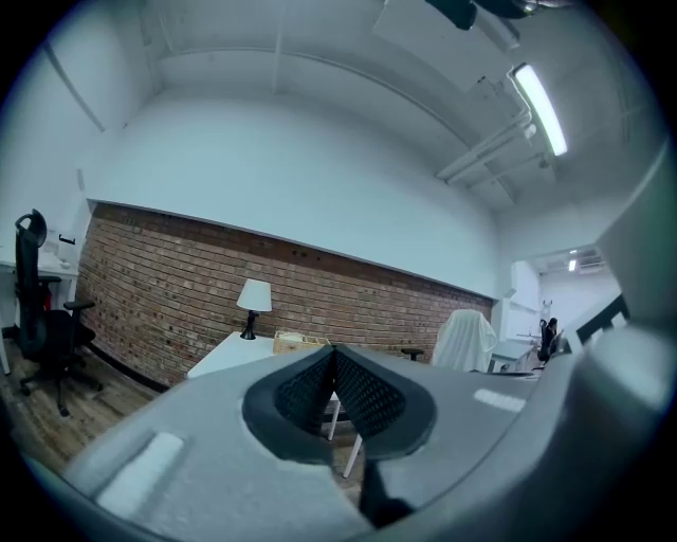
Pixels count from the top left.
Query: Tell me the distance between the spot at (x=343, y=254) and the holder seen at (x=291, y=346). (in cm) Round it. Answer in JSON.
Result: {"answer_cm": 72}
Query: I want to know how far the holder seen at (x=291, y=346) is from the camera. (in cm) Round it. Answer in JSON.
Result: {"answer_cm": 77}
Query: Do you think the spot at (x=332, y=136) or the spot at (x=460, y=363) is closer to the camera? Answer in JSON.
Result: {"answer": "spot at (x=460, y=363)"}
Query: From the camera, how far is the spot at (x=343, y=254) (cm)? Round it. Answer in JSON.
Result: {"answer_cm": 118}
Query: Estimate the distance between the camera and the spot at (x=431, y=327). (in cm) Round it. Answer in JSON.
Result: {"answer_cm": 155}
Query: In this image, is the spot at (x=330, y=237) over 200 cm away from the camera? Answer in JSON.
Result: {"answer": false}
Query: Length of the straight line joining the spot at (x=460, y=363) and the spot at (x=276, y=228) (cm)? Round it. Answer in JSON.
Result: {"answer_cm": 181}
Query: How far does the camera sit from the spot at (x=390, y=328) (cm)? Round it. Answer in JSON.
Result: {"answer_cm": 137}
